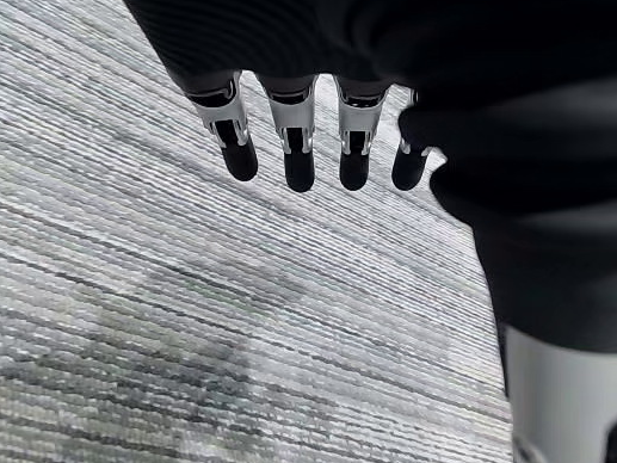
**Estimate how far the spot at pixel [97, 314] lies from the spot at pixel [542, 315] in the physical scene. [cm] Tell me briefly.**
Around 23.0 cm, point to point.

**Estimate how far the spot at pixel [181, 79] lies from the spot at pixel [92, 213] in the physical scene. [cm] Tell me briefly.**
Around 17.7 cm, point to point.

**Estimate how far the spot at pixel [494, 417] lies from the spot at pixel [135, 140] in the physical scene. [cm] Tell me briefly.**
Around 39.2 cm, point to point.

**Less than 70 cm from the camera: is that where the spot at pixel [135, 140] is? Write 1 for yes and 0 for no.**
1

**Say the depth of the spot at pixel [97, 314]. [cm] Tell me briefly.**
Roughly 22.0 cm.

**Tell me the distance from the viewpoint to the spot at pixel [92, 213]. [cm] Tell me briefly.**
25.1 cm.

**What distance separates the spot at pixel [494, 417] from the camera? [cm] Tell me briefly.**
It's roughly 33.2 cm from the lens.

